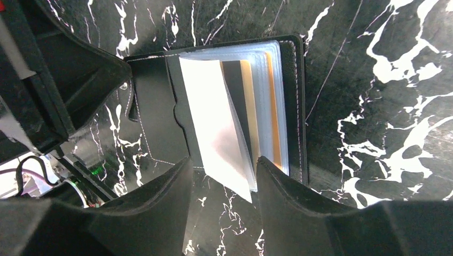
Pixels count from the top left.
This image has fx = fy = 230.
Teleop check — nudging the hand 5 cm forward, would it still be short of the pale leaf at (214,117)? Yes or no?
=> No.
